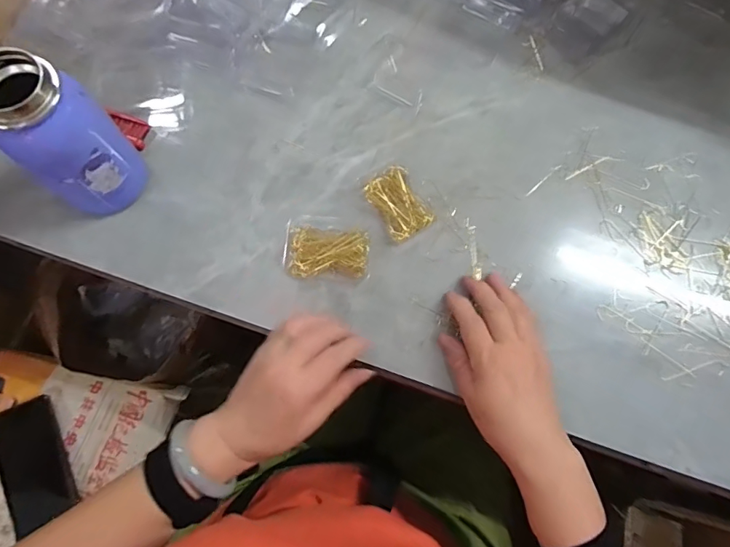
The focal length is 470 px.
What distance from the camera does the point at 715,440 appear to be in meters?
0.412

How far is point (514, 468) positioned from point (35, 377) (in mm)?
669

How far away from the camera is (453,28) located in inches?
20.77

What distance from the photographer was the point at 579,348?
424 millimetres

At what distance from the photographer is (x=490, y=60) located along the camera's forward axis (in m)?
0.518

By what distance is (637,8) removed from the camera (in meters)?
0.535

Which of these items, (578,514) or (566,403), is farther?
(566,403)

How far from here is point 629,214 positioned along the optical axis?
0.464 m

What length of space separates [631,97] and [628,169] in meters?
0.086

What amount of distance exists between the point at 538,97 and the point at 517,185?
0.114m

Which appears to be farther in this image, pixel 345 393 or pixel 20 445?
pixel 20 445

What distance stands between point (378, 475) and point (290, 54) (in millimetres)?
447

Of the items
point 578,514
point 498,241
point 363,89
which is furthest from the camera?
point 363,89

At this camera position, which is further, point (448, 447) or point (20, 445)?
point (20, 445)

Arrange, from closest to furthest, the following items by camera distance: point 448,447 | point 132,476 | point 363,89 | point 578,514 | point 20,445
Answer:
point 578,514 < point 132,476 < point 363,89 < point 448,447 < point 20,445

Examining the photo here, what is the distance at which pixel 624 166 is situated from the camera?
477 mm

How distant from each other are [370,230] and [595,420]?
0.870ft

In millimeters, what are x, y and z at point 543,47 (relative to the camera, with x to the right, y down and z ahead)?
(198, -251, 515)

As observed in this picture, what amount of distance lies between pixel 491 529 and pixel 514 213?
1.175 feet

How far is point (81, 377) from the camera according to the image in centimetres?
69.6

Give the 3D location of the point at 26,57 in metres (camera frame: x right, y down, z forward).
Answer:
(-0.237, -0.153, 0.347)

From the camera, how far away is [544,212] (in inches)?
18.25

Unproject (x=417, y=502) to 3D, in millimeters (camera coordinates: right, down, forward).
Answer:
(60, 258, 530)
